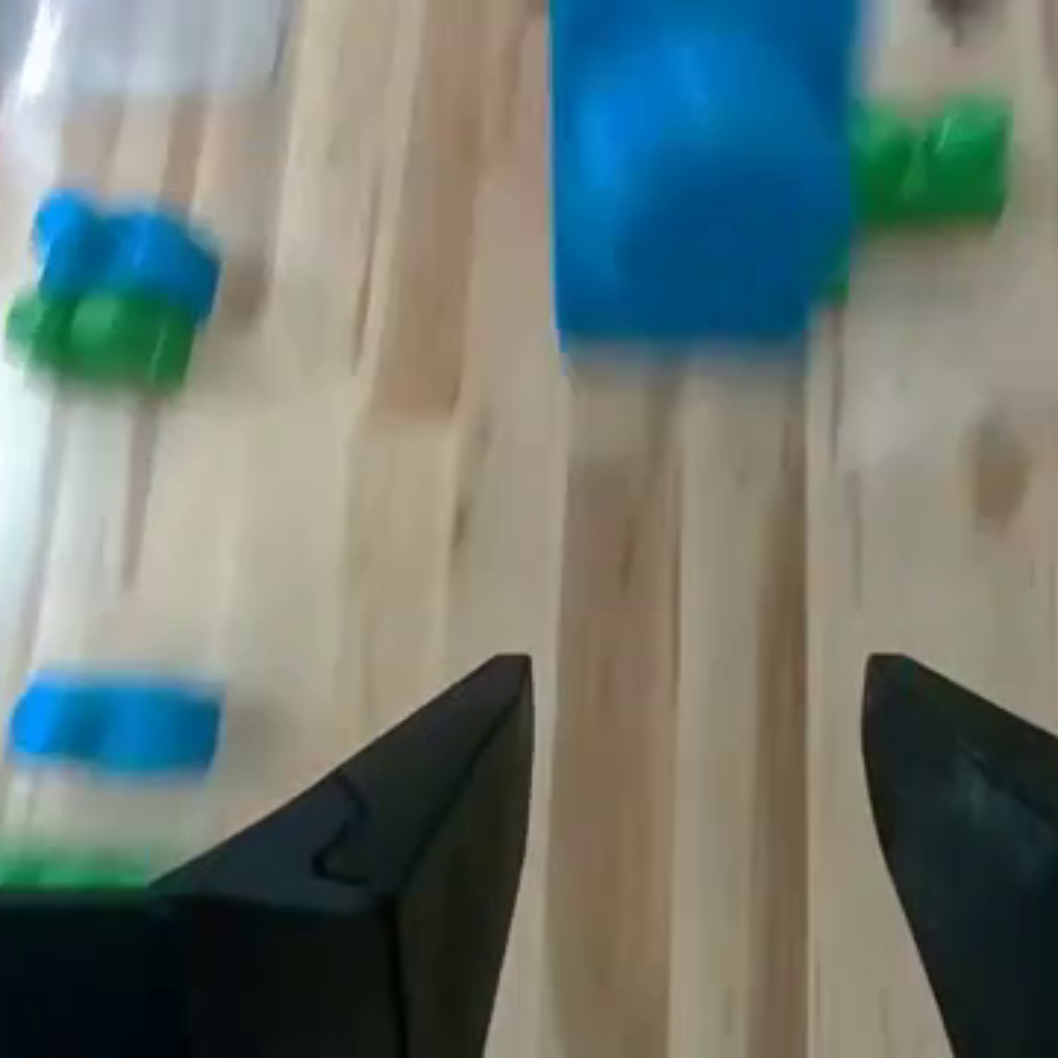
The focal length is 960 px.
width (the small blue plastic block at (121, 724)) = 0.033 metres
